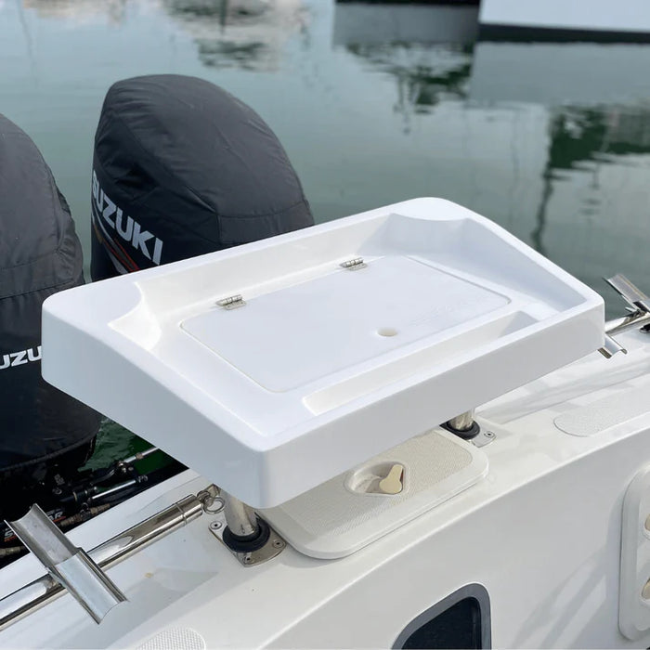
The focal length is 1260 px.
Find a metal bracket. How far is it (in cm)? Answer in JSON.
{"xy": [253, 555], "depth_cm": 183.2}
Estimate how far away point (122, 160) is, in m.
2.634
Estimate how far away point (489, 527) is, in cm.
195.2
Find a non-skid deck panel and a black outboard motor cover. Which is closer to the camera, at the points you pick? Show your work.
Non-skid deck panel: at (379, 513), depth ≈ 186.0 cm
Black outboard motor cover: at (184, 175), depth ≈ 252.2 cm
Compare the depths: 186.0 < 252.2
Closer: non-skid deck panel
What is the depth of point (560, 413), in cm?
222.2
